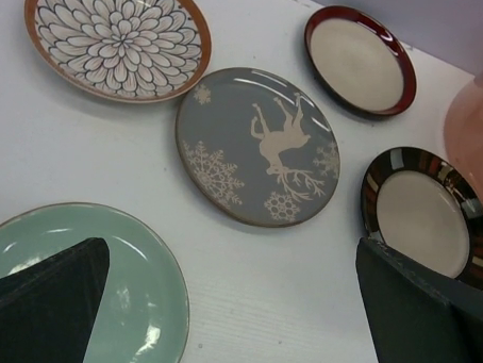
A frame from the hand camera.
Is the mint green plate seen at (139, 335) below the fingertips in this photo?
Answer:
Yes.
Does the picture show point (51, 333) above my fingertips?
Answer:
No.
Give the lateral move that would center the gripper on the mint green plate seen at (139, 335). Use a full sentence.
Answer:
The left-right offset of the mint green plate seen at (139, 335) with respect to the end effector is 9.1 cm left.
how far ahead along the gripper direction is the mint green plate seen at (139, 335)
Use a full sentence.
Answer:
The axial distance from the jaws to the mint green plate seen at (139, 335) is 6.0 cm.
